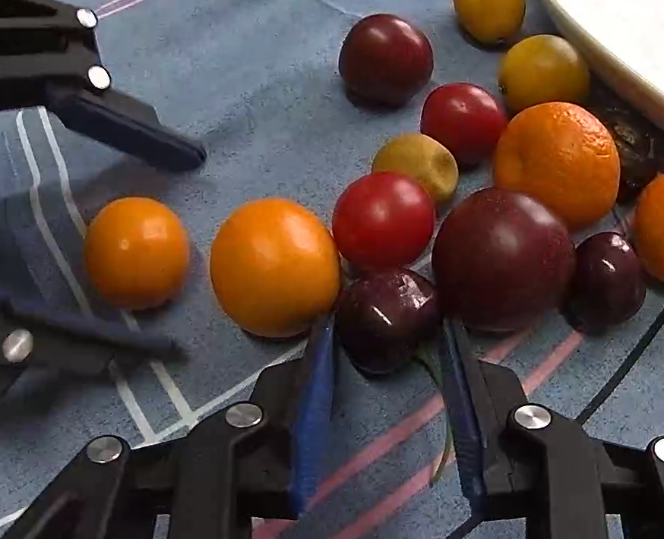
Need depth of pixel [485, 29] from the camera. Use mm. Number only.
195
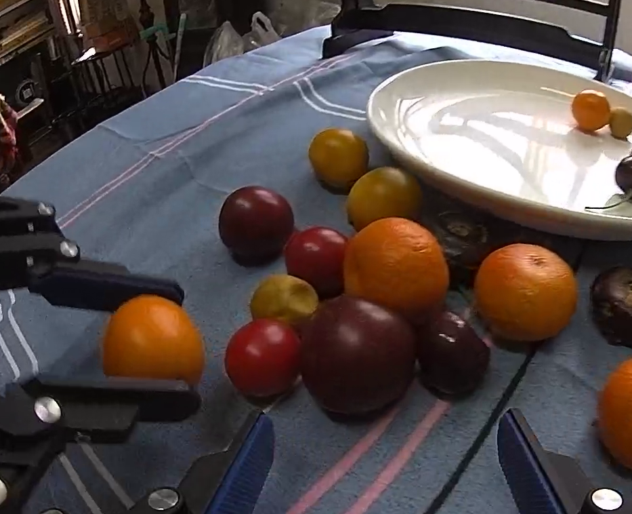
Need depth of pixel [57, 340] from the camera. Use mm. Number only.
195
